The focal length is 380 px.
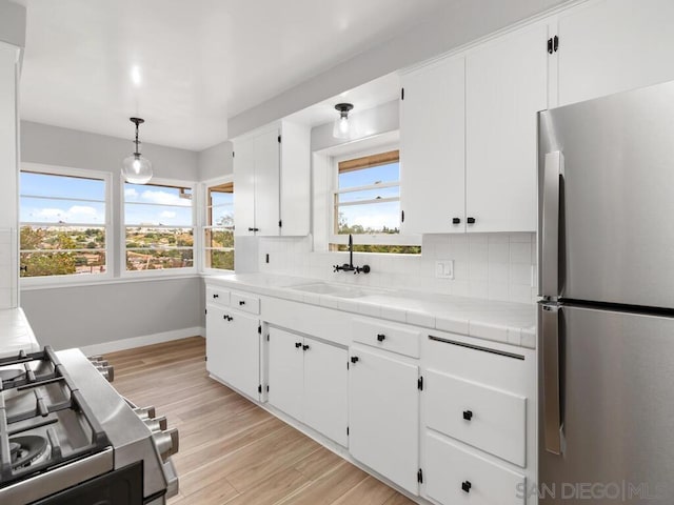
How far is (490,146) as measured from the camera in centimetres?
187

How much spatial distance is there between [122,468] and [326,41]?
241 cm

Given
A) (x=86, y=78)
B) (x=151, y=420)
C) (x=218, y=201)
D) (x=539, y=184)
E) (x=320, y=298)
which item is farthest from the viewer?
(x=218, y=201)

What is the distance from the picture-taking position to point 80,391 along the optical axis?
77 cm

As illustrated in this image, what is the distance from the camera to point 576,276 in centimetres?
119

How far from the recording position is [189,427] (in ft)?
8.67

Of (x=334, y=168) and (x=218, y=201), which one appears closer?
(x=334, y=168)

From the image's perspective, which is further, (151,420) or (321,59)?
(321,59)

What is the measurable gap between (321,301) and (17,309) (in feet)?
5.51

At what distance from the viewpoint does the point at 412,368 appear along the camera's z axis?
6.02ft

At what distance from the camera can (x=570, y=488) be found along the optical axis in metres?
1.20

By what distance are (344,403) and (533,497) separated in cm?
103

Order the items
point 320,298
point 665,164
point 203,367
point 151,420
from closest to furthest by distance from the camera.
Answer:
point 151,420
point 665,164
point 320,298
point 203,367

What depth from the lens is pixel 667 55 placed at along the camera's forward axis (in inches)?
55.5

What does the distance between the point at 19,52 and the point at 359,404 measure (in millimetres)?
2735

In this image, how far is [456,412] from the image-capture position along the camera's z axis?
1.67 metres

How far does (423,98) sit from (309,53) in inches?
34.4

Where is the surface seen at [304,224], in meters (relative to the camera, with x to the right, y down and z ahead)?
(-0.28, -0.25, 3.32)

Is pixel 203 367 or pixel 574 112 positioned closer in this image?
pixel 574 112

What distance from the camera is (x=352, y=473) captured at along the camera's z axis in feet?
7.00

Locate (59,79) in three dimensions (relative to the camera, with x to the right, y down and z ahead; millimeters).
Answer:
(-2100, -1311, 2861)

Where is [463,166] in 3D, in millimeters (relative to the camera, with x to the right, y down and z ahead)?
(664, -449, 1979)

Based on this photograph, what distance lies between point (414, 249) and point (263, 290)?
1.14m
